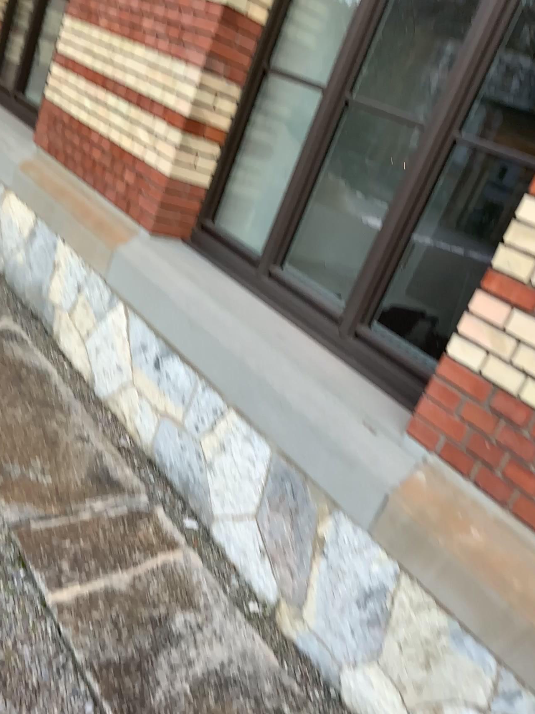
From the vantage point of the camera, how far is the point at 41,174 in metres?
4.05

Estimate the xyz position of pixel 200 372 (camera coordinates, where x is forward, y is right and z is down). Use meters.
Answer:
(2.70, -0.27, 0.06)

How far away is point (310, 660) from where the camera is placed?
2.21m

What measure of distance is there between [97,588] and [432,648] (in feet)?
3.48

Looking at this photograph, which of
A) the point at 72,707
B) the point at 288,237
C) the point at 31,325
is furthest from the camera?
the point at 31,325

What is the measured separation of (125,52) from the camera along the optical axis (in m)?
3.44

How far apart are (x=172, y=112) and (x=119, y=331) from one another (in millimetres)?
1078

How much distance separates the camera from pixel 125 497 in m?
2.69

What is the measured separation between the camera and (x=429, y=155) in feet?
7.69

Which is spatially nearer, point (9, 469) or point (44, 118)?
point (9, 469)

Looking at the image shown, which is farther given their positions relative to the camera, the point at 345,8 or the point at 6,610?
the point at 345,8

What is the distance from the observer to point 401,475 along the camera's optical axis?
2043 millimetres

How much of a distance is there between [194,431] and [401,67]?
319 centimetres

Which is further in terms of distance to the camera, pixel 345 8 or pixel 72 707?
pixel 345 8

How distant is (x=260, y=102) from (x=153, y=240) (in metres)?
0.87

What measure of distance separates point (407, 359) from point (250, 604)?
1044 mm

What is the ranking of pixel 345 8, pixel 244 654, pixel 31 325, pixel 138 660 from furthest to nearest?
pixel 31 325
pixel 345 8
pixel 244 654
pixel 138 660

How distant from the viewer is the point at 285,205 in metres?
2.84

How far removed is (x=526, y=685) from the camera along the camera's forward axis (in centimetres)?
169

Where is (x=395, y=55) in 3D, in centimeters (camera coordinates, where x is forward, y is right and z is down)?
(453, 88, -208)

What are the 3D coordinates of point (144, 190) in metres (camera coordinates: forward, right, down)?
(3.27, -0.61, -0.82)

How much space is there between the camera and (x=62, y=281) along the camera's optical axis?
12.0 feet

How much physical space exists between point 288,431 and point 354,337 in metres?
0.50
